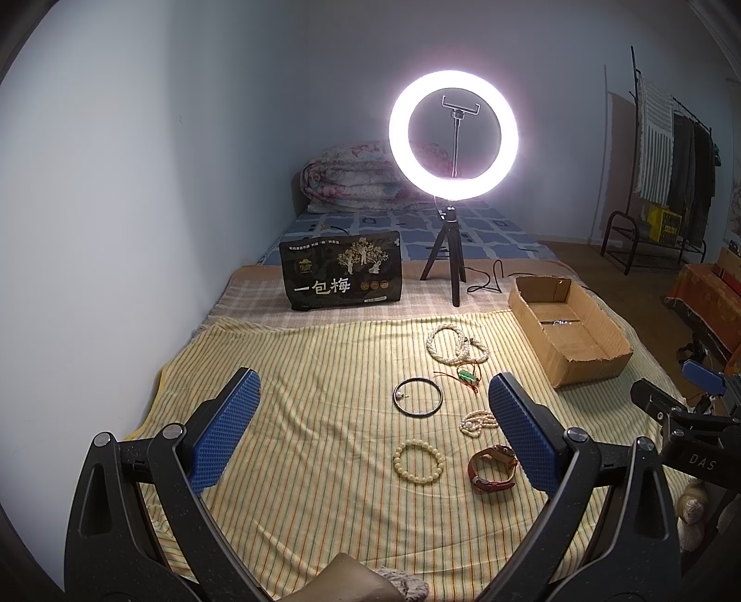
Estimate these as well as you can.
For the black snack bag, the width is 5.5 inches.
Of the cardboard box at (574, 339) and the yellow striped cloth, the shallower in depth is the yellow striped cloth.
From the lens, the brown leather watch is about 10.6 inches away.
